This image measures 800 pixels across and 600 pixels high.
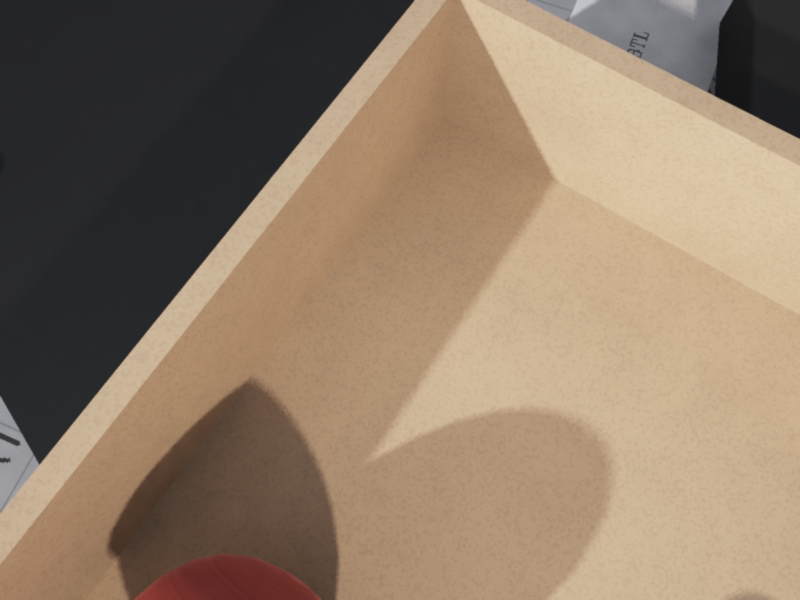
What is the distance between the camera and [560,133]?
26.1cm

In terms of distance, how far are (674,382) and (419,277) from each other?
100 millimetres

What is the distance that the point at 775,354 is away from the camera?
0.263 meters

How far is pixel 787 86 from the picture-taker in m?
0.262

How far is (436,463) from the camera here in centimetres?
25.2

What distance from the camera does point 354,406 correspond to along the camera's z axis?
0.848ft

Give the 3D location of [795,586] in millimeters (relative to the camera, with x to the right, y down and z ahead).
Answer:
(130, 94, 237)

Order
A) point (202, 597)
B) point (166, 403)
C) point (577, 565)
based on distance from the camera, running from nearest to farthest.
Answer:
1. point (202, 597)
2. point (166, 403)
3. point (577, 565)

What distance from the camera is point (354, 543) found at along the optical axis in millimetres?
243

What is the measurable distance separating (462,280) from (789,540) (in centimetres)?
14.2

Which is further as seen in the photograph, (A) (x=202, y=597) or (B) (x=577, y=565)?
(B) (x=577, y=565)

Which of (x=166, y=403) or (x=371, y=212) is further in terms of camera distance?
(x=371, y=212)

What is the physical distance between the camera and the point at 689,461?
0.824 ft

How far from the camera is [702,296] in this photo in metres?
0.271

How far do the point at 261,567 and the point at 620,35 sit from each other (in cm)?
26.0

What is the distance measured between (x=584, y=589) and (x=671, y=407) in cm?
7.0

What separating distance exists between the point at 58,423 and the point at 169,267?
0.227ft

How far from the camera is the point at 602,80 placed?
0.741ft

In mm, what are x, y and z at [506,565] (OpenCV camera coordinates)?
(35, 88, 240)

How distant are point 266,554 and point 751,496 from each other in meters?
0.166

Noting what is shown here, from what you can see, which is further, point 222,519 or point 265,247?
point 222,519

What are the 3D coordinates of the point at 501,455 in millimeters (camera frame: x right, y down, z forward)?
(35, 54, 252)

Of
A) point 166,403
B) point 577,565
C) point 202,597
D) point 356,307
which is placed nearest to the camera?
point 202,597
